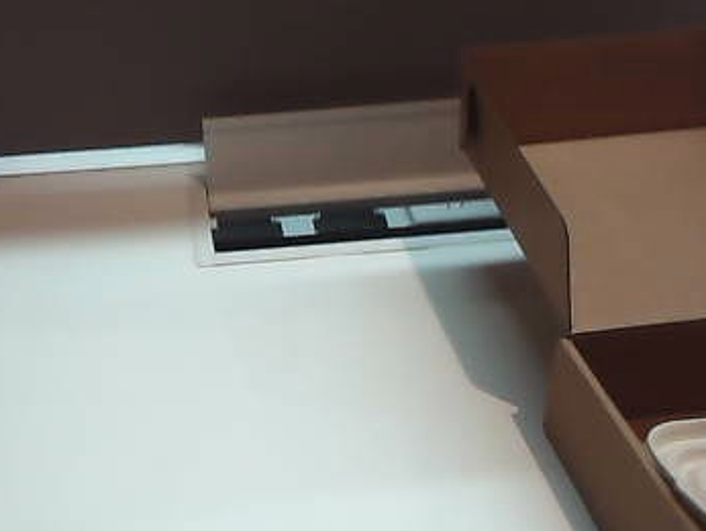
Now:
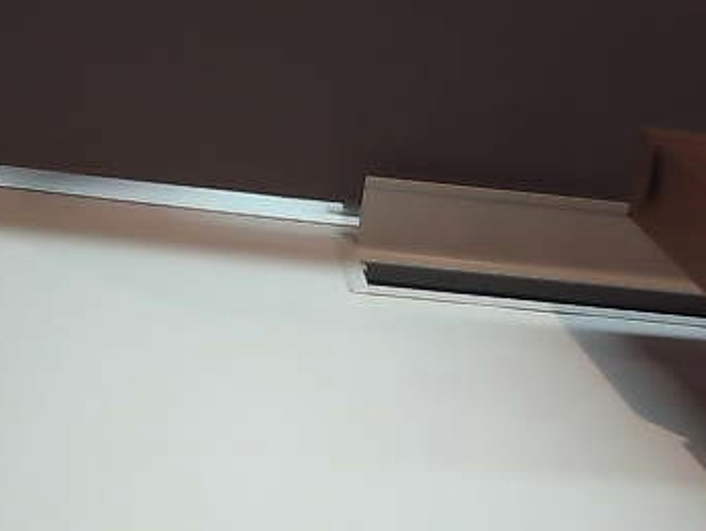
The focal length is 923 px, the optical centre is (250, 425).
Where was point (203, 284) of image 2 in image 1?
[43, 290]
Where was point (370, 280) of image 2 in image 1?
[217, 245]
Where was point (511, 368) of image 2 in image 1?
[351, 344]
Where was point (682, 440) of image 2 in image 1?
[512, 409]
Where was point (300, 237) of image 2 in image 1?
[150, 192]
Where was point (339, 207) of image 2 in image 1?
[183, 145]
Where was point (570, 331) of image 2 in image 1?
[418, 275]
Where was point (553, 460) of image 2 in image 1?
[378, 466]
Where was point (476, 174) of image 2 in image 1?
[319, 93]
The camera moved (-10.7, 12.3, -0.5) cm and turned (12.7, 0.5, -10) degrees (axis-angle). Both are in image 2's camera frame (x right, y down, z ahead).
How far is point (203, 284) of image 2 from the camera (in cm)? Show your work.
Same point in image 1: (43, 290)
Lens distortion: small
Corrected for the turn = (43, 290) rotated by (-12.7, -0.5, 10) degrees = (46, 460)
Shift in y = 460 - 284 = 176 px
Pixels from centre = 460 - 425 = 35 px
Depth = (focal length · move down - pixels from centre · move ahead) / shift = (923 · 12.3 - 35 · (-0.5)) / 176 = (11352.9 - (-17.5)) / 176 = 11370.4 / 176 = 64.6 cm
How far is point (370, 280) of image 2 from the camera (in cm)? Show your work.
Same point in image 1: (217, 245)
Lens distortion: small
Corrected for the turn = (217, 245) rotated by (-12.7, -0.5, 10) degrees = (223, 447)
Shift in y = 447 - 280 = 167 px
Pixels from centre = 447 - 425 = 22 px
Depth = (focal length · move down - pixels from centre · move ahead) / shift = (923 · 12.3 - 22 · (-0.5)) / 167 = (11352.9 - (-11)) / 167 = 11363.9 / 167 = 68.0 cm
